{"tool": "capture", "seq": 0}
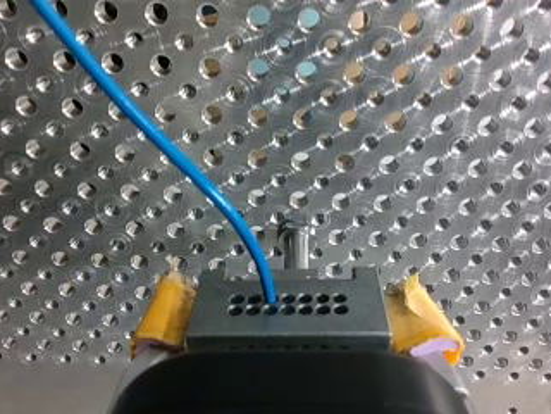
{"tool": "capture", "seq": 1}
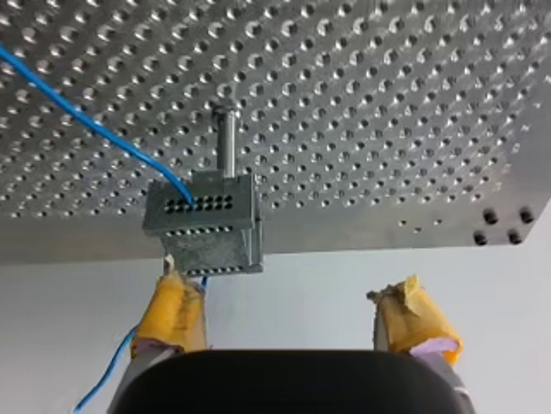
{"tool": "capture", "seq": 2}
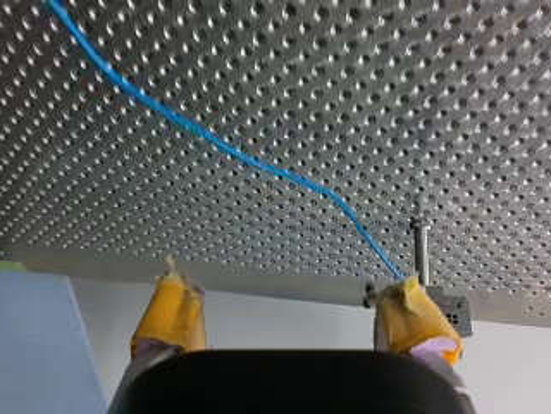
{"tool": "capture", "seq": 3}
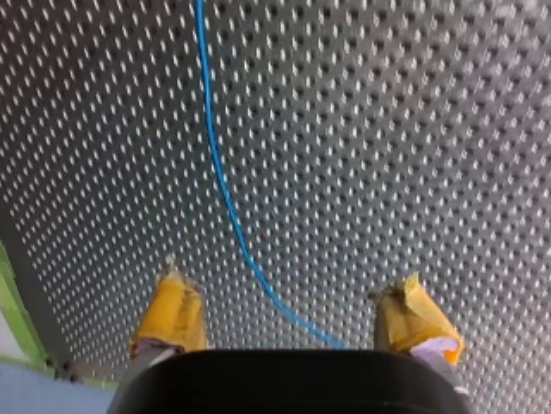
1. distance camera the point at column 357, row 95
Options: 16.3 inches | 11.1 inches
16.3 inches
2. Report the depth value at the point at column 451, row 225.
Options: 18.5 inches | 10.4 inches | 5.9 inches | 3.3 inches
18.5 inches
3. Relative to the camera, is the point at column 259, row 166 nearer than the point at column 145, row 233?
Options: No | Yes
Yes
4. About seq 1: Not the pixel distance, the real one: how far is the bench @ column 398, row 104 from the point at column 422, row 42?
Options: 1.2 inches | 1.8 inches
1.8 inches
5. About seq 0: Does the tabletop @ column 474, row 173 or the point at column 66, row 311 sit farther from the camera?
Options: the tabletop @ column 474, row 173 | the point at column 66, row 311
the point at column 66, row 311
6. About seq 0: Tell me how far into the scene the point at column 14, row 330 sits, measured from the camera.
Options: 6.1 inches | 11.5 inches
11.5 inches
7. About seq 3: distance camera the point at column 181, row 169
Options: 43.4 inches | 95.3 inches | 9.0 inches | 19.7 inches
19.7 inches
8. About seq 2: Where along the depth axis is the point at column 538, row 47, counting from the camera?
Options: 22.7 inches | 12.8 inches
12.8 inches
